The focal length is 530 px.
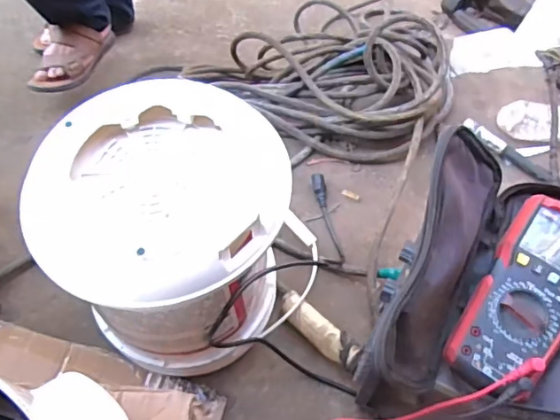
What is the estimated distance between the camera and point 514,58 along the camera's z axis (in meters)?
1.19

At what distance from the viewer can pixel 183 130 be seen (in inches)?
22.23

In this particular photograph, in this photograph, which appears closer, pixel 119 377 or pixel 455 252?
pixel 455 252

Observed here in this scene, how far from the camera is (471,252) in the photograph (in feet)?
1.70

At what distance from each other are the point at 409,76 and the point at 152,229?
0.65m

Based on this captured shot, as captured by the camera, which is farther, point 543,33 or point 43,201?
point 543,33

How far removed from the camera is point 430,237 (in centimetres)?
45.5

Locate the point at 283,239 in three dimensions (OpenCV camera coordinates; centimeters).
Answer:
(0.5, 4.5, 81.0)

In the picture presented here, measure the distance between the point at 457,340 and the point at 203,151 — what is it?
304mm

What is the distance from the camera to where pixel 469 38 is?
49.72 inches

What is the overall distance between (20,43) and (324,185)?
0.86 meters

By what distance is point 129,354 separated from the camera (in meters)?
0.66

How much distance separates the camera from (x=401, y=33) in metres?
1.00

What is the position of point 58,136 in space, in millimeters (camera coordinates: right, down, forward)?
(-222, -74, 518)

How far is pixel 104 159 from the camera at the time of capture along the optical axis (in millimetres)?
539

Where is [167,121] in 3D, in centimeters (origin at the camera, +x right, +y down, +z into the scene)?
(-12.2, -9.6, 56.9)

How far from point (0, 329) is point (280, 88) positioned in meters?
0.60

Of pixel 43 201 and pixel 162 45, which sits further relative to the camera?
pixel 162 45

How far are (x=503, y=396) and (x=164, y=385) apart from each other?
1.356ft

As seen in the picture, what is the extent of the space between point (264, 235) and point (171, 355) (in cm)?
26.0

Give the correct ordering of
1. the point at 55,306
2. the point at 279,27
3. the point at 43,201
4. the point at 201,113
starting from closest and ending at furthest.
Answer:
1. the point at 43,201
2. the point at 201,113
3. the point at 55,306
4. the point at 279,27

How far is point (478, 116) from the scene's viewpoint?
3.267ft

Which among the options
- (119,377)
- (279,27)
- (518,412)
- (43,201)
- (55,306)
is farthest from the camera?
(279,27)
